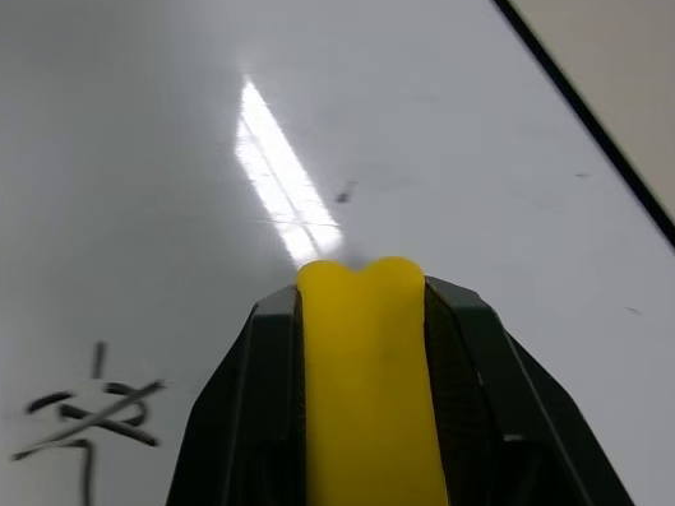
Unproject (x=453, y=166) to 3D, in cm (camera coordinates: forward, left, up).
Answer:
(12.8, -2.9, 2.2)

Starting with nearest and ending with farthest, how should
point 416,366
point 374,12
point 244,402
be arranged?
point 244,402
point 416,366
point 374,12

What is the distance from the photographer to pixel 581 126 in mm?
135

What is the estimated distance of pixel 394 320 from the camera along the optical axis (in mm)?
88

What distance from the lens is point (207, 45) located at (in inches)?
5.17

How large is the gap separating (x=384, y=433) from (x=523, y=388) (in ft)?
0.07

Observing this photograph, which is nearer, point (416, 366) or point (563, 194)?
point (416, 366)

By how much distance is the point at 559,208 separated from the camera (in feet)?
0.42

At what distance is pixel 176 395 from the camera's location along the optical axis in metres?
0.11

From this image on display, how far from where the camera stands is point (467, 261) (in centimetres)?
12.2

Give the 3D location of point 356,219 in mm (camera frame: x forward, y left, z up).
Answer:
(122, -5, 8)

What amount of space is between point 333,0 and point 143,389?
11.2 centimetres

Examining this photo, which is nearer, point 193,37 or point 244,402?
point 244,402

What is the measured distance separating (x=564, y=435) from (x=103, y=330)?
0.311 ft

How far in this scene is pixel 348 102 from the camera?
13.0 cm

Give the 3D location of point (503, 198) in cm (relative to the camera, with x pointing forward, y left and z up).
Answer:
(12.7, -4.1, 1.4)

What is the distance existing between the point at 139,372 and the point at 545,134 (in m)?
0.12

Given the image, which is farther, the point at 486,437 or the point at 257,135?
the point at 257,135

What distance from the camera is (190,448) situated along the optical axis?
6.1cm

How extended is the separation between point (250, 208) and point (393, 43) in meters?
0.06

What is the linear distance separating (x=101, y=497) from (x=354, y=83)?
115 mm

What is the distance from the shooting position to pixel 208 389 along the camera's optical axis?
0.225ft

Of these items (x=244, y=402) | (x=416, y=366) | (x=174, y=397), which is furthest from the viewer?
(x=174, y=397)
